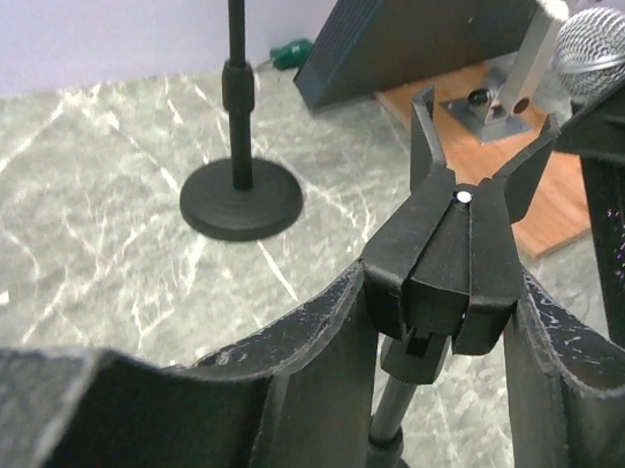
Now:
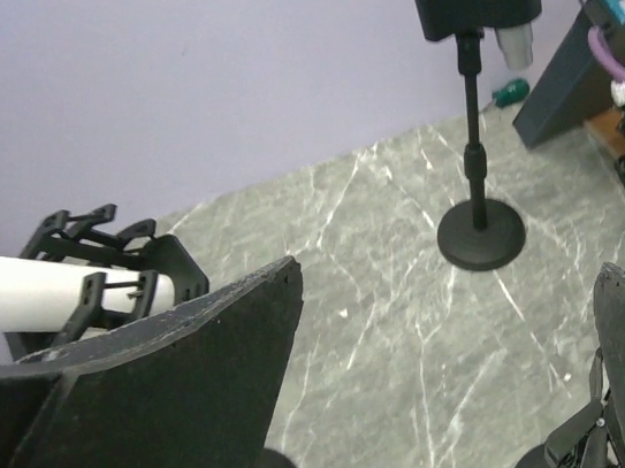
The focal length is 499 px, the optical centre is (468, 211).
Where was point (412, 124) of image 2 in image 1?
[158, 70]
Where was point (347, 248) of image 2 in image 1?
[24, 209]
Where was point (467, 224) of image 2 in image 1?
[225, 183]
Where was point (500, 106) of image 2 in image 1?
[279, 68]
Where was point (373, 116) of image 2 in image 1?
[96, 45]
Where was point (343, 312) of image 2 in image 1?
[1, 296]
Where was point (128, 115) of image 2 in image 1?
out of view
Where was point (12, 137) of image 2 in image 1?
out of view
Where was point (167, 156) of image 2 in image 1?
out of view
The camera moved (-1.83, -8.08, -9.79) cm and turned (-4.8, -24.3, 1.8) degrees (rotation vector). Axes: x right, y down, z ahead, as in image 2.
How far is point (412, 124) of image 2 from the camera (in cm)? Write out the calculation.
In image 1: (158, 70)
Lens distortion: small
Corrected for the turn = (158, 70) rotated by (4.8, 24.3, -1.8) degrees = (394, 53)
Shift in y = 53 − 124 = -71 px
Pixels from centre = 53 − 211 = -158 px
Depth = (focal length × move down − pixels from centre × move ahead) / shift = (499 × (-8.08) − (-158) × (-9.79)) / (-71) = (-4031.92 − 1546.82) / (-71) = -5578.74 / (-71) = 78.6 cm
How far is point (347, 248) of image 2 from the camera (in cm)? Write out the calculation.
In image 1: (24, 209)
Lens distortion: too large to triangulate
Depth ≈ 63.4 cm
